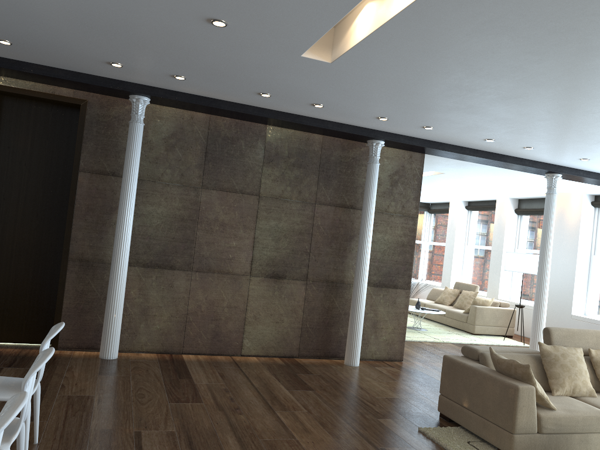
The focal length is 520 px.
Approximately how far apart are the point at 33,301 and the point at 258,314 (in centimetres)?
259

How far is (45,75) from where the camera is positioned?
5.31m

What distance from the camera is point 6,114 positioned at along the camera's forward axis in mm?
5780

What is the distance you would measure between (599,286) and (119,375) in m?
8.77

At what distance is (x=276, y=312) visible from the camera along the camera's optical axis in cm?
658

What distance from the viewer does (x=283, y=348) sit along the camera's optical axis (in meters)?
6.62

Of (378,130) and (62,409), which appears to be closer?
(62,409)

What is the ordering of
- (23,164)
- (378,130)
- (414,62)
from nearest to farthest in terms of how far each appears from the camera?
(414,62)
(23,164)
(378,130)

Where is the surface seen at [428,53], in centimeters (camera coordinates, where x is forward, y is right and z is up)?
(384, 95, 127)

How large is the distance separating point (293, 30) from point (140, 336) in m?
3.99

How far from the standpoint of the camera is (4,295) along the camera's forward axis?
5.79 metres

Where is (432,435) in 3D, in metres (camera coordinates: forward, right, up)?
(4.36, 1.11, -1.76)

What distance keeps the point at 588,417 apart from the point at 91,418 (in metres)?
3.96

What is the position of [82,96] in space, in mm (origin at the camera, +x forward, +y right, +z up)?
(5815, -2436, 1433)

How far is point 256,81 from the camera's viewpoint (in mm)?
5014

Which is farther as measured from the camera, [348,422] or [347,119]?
[347,119]

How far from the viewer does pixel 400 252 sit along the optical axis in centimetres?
714

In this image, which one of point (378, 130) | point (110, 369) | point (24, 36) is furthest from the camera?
point (378, 130)

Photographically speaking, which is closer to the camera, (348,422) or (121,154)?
(348,422)

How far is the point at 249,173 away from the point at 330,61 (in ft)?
8.01

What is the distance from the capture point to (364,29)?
3.71m

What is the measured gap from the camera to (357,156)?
6917 millimetres

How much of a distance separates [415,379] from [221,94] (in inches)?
159
